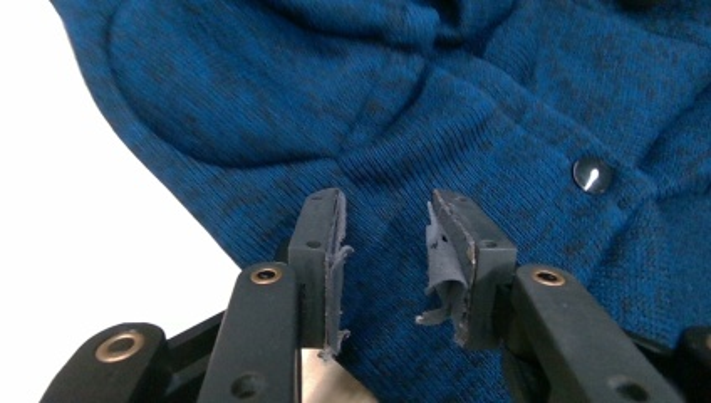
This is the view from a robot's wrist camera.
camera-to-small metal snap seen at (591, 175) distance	3.9 inches
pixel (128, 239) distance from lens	4.6 inches
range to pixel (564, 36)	5.4 inches
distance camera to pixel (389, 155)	4.0 inches
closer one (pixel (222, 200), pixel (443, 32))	pixel (222, 200)
